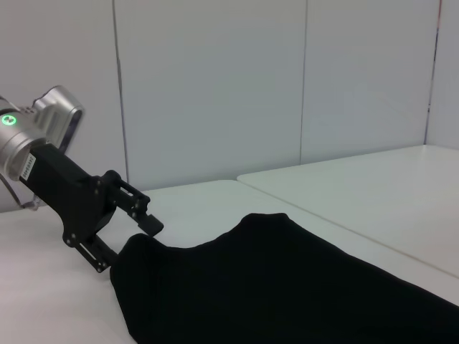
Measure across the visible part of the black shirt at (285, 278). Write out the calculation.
Actual size ≈ 29.7 cm
Opposite edges: (110, 278), (398, 278)
Size in the image = 398 - 110 = 288 px
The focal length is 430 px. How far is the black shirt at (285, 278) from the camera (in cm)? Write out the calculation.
Depth = focal length × actual size / size in the image = 430 × 29.7 / 288 = 44.3 cm
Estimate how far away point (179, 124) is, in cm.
79.6
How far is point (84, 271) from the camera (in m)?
0.48
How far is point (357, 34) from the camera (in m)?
0.94
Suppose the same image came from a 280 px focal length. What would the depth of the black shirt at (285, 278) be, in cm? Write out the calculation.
Depth = focal length × actual size / size in the image = 280 × 29.7 / 288 = 28.9 cm
